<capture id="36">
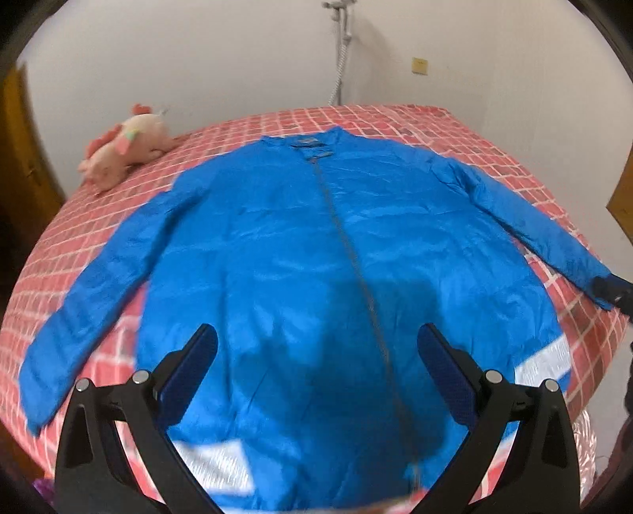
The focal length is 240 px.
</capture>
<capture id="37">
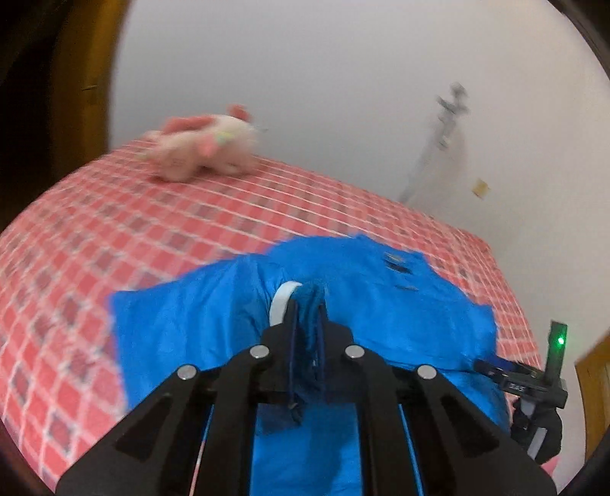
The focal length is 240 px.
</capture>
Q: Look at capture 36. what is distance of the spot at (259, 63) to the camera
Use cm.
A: 82.1 cm
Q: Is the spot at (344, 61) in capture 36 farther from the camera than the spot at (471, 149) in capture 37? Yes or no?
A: No
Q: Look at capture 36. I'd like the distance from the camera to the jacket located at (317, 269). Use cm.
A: 23.0 cm
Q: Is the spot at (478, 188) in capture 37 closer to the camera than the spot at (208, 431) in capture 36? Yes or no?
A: No
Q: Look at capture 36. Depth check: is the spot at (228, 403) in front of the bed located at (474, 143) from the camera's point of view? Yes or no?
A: Yes
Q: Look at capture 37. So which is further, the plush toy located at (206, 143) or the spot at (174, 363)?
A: The plush toy located at (206, 143)
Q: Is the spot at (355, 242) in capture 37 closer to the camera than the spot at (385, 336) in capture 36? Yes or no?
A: No
